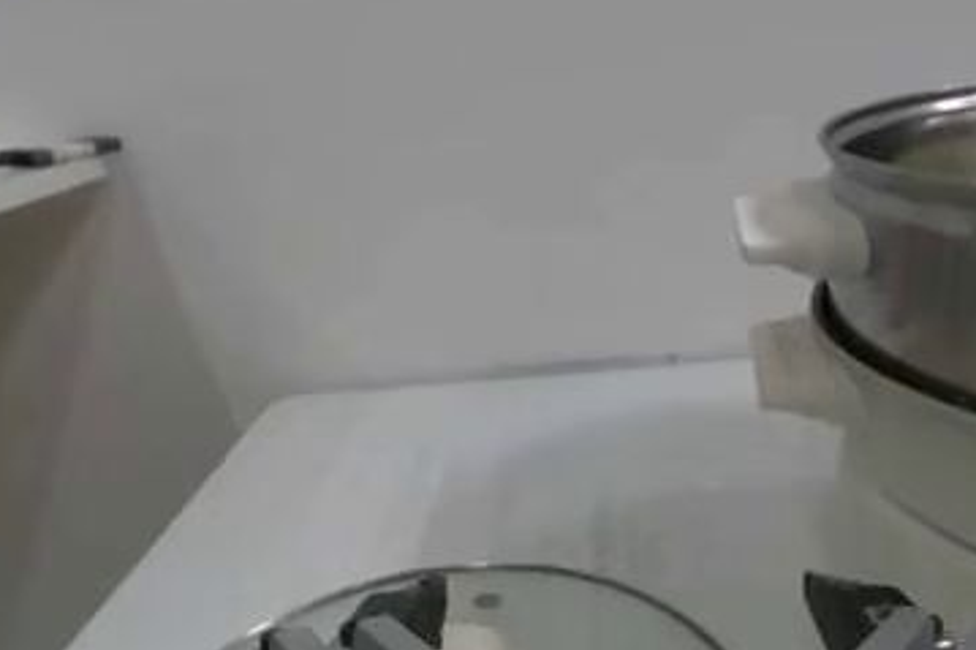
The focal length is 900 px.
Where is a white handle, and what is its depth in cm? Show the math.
Position in the image: (800, 235)
Opposite edges: (738, 229), (863, 229)
Size in the image = 863 − 738 = 125 px
Actual size ≈ 4.7 cm
Distance = focal length × actual size ÷ size in the image = 900 × 4.7 ÷ 125 = 33.8 cm
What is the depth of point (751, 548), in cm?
48.0
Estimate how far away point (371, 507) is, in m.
0.563
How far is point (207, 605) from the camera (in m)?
0.484
